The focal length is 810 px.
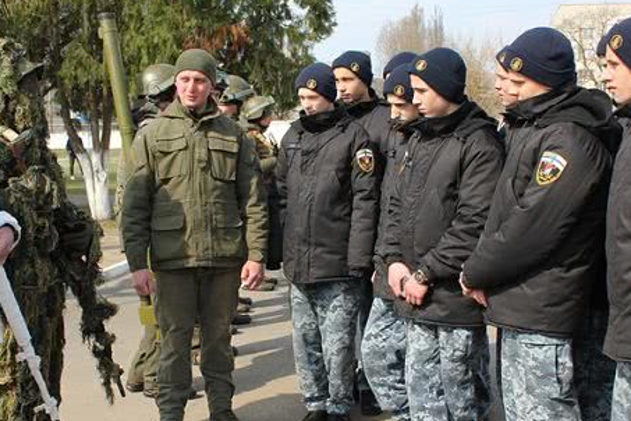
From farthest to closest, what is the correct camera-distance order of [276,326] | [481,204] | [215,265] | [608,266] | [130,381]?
[276,326] → [130,381] → [215,265] → [481,204] → [608,266]

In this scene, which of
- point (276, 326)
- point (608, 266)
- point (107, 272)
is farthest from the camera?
point (107, 272)

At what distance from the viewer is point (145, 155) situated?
4464 mm

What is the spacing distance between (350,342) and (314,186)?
0.91m

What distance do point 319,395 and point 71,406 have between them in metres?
1.68

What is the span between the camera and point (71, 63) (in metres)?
14.3

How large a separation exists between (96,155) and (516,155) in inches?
517

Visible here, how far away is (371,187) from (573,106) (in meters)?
1.43

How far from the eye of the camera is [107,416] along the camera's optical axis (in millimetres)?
5001

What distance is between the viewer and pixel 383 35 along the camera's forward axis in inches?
1946

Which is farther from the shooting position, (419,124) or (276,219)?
(276,219)

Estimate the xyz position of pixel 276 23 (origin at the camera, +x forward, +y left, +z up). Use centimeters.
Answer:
(1446, 69, 330)

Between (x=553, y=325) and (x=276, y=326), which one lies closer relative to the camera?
(x=553, y=325)

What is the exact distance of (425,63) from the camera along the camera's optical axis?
383 centimetres

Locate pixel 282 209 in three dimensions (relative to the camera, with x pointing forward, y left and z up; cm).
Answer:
(497, 21, 0)

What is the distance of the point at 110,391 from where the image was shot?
434 cm

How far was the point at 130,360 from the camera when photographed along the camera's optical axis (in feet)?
21.0

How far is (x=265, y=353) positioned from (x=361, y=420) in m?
1.78

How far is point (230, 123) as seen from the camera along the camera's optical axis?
465 cm

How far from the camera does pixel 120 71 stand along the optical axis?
18.9 ft

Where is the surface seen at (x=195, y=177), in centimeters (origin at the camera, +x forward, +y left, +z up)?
(444, 66, 18)

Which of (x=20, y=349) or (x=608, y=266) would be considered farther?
(x=20, y=349)

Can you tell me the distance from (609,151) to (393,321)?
1617mm
